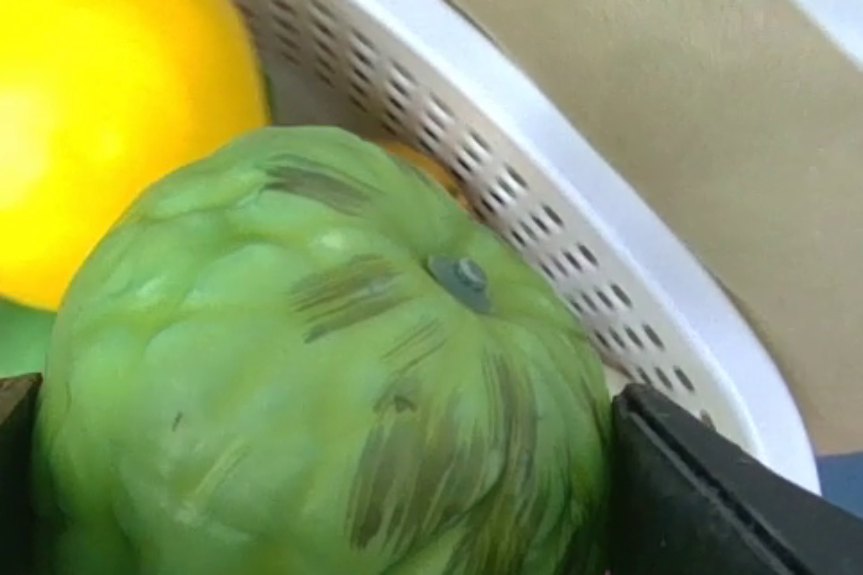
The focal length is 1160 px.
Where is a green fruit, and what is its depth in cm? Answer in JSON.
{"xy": [324, 418], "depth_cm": 11.2}
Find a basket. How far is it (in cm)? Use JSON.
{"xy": [389, 68], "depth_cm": 26.5}
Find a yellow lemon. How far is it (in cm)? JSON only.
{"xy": [79, 77], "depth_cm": 21.2}
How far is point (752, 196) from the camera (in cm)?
20.9
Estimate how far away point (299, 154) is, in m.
0.134
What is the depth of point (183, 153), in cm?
21.8
